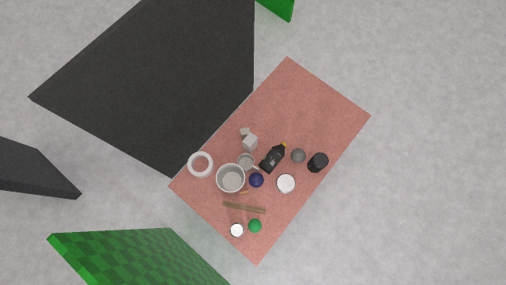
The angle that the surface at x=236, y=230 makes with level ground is 1 deg.
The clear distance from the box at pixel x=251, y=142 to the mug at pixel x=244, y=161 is 1 centimetre.
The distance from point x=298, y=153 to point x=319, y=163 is 11 centimetres.
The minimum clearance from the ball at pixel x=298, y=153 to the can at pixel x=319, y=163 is 2 centimetres.
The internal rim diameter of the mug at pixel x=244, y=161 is 7 centimetres.
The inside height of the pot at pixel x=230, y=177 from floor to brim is 10 centimetres.
